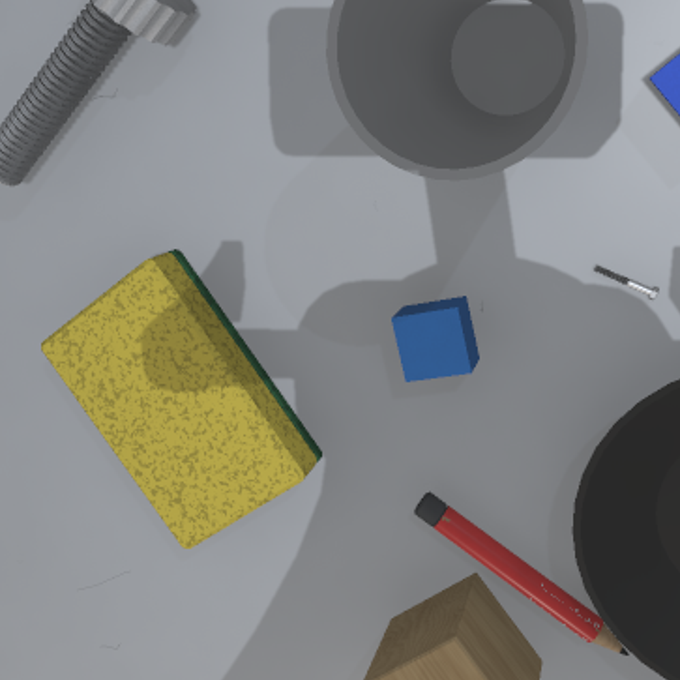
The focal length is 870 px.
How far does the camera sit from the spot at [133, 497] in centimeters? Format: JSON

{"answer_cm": 43.0}

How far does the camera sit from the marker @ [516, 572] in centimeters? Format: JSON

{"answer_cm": 36.4}

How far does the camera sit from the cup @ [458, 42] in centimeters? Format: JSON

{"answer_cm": 31.8}

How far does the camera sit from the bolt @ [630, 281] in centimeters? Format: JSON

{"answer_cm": 32.3}

